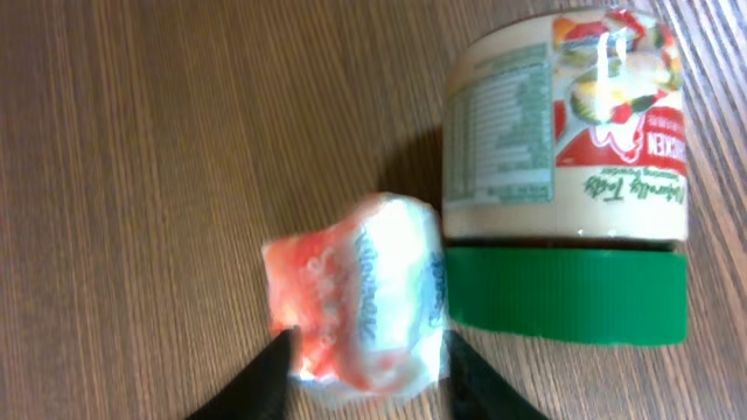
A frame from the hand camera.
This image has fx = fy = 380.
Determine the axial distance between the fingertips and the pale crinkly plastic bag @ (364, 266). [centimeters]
Around 1.8 cm forward.
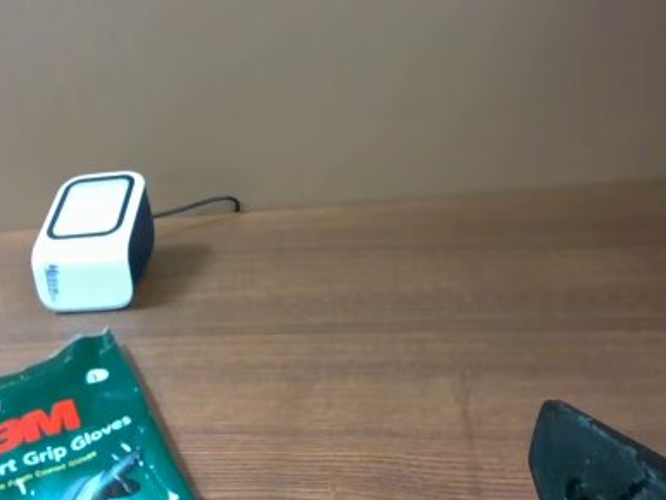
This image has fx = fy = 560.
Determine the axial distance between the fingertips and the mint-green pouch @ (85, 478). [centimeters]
Around 14.7 cm forward.
